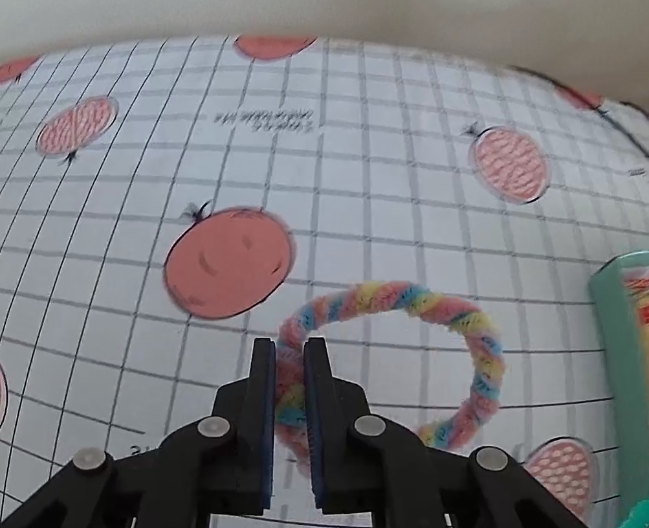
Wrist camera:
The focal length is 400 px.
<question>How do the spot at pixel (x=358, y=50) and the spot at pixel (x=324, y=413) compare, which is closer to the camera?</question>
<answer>the spot at pixel (x=324, y=413)</answer>
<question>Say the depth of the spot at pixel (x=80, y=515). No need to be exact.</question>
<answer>about 2 in</answer>
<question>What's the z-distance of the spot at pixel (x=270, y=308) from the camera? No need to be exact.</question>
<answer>about 8 in</answer>
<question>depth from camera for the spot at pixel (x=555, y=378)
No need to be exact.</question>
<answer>about 7 in</answer>
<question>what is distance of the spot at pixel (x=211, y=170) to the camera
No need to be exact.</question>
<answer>about 9 in</answer>
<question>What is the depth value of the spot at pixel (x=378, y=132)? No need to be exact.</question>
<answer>about 10 in</answer>
